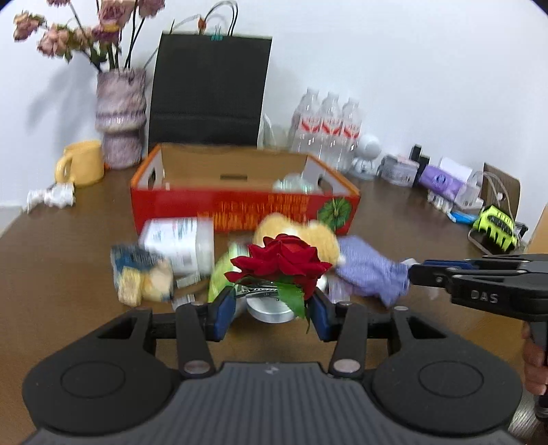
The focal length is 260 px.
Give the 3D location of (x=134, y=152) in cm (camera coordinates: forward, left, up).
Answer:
(54.6, 34.1, 19.1)

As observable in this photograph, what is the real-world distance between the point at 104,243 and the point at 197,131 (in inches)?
13.66

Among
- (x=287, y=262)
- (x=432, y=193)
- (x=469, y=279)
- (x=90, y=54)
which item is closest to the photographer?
(x=287, y=262)

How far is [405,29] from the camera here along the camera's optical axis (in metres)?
0.548

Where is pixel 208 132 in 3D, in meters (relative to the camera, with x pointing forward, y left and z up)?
(0.541, 0.146, 0.222)

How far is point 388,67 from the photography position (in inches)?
24.42

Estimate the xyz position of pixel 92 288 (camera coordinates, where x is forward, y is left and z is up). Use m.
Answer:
(0.225, 0.197, -0.065)

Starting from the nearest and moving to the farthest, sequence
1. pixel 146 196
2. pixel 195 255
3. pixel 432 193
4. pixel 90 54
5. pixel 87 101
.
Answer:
pixel 195 255, pixel 146 196, pixel 90 54, pixel 87 101, pixel 432 193

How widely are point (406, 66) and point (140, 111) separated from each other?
79.9cm

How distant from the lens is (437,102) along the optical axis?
27.65 inches

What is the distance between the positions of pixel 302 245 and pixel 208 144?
0.483 meters

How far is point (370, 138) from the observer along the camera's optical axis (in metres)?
0.681

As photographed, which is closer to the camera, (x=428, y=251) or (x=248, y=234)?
(x=248, y=234)

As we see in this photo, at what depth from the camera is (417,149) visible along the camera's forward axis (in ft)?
2.522

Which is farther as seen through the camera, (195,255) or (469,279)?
(195,255)

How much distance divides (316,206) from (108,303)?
0.296 meters

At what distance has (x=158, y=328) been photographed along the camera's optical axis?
89 mm

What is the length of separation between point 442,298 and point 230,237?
315 mm

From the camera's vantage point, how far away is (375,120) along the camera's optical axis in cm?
71.3

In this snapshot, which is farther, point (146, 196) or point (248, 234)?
point (248, 234)

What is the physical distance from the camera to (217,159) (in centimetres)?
51.6

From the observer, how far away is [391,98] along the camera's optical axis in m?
0.678
